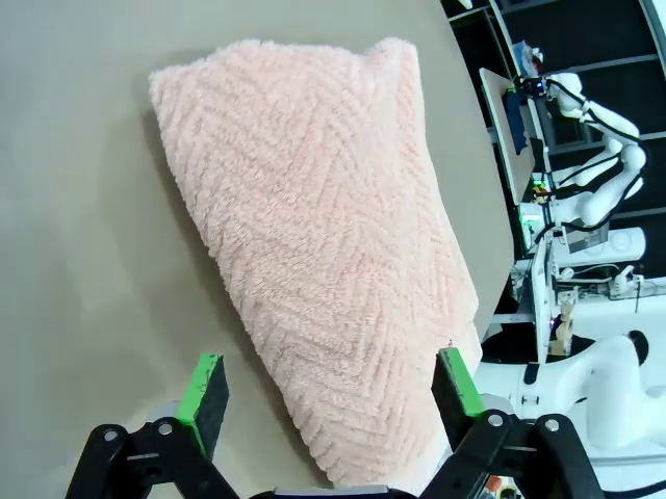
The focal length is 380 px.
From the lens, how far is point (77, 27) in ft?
0.407

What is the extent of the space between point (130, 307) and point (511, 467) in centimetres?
15.2

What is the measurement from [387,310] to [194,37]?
0.607 ft

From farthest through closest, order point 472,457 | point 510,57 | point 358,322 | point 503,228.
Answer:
point 510,57 > point 503,228 > point 358,322 > point 472,457

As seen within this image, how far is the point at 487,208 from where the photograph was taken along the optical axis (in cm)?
60.1

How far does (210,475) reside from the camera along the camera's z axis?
7.7 cm

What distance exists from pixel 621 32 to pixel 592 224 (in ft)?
10.036

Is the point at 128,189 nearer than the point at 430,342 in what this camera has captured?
Yes

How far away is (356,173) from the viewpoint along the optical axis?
0.179m

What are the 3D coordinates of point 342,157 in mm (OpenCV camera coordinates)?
(5, -46, 173)

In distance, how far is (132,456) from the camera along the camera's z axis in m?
0.084

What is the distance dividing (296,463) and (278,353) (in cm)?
8.1

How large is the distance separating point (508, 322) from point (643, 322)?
2576 mm

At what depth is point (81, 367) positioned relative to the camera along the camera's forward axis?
0.120m

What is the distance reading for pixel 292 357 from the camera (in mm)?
175

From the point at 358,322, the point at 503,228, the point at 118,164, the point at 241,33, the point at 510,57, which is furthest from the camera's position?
the point at 510,57

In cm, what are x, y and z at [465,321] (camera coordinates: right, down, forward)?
(10.4, 5.2, 28.0)

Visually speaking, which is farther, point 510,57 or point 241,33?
point 510,57

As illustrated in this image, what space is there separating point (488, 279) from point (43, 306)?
568mm

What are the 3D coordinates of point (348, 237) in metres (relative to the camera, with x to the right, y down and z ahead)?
(0.007, -0.008, 0.177)

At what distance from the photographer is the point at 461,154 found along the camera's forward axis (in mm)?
523

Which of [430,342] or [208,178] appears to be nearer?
[208,178]

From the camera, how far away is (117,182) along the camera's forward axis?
0.467ft
